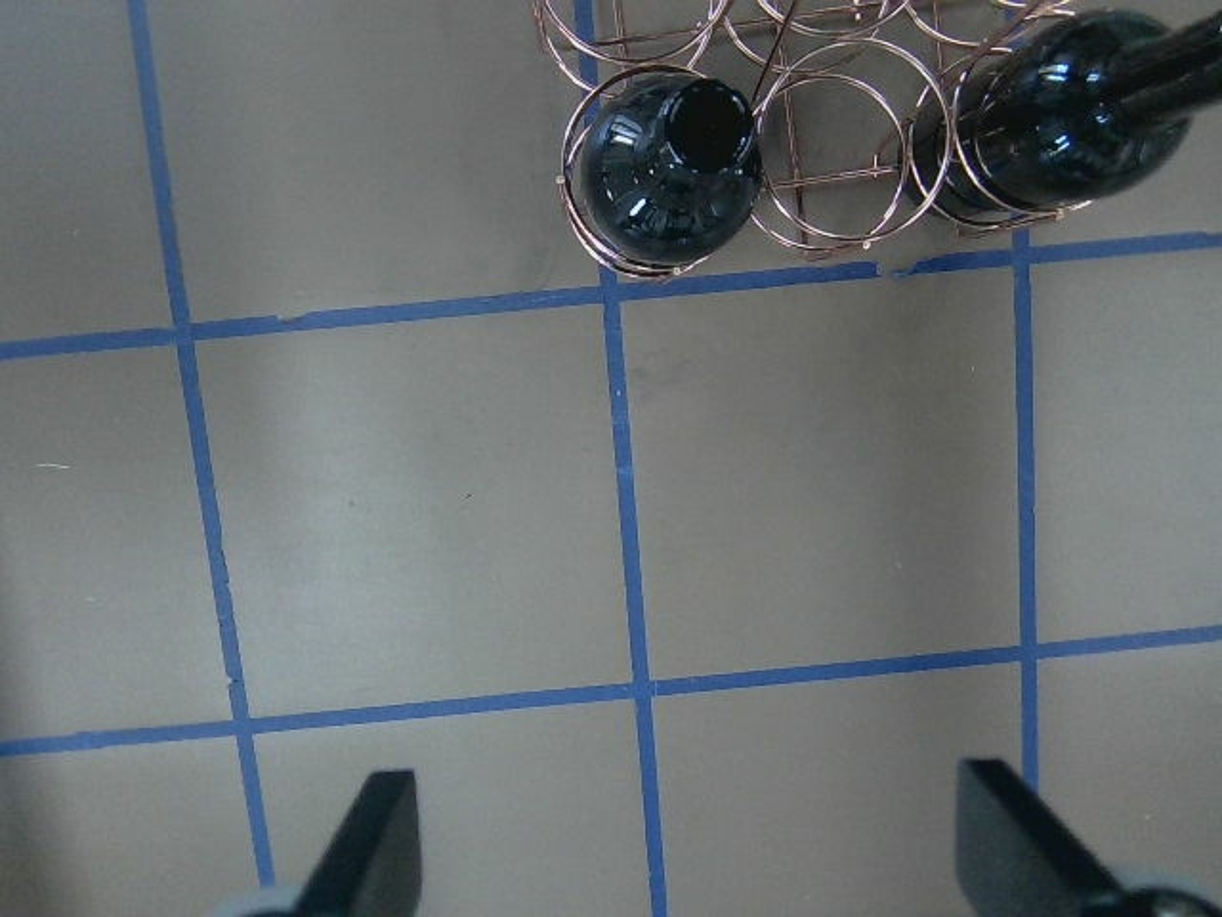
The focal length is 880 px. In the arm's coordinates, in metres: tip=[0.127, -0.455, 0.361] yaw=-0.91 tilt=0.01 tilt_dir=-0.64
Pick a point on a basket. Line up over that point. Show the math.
Basket: pixel (823, 190)
Going straight down, the gripper lands at: (632, 501)
Error right in the picture ≈ 0.110 m
Error up in the picture ≈ 0.178 m
Picture right, in the arm's axes = (cos(yaw), sin(yaw)) = (cos(-0.91), sin(-0.91)) = (0.614, -0.790)
Picture up, in the arm's axes = (-sin(yaw), cos(yaw)) = (0.790, 0.614)
Move = error right × picture right + error up × picture up = 0.110 × (0.614, -0.790) + 0.178 × (0.790, 0.614) = (0.208, 0.022) m
Target = tip + move = (0.127, -0.455) + (0.208, 0.022) = (0.335, -0.433) m
Distance to move = √(0.208² + 0.022²) = 0.209 m
Lined up before moving (within 0.02 m)? 0.209 ≥ 0.02, so no
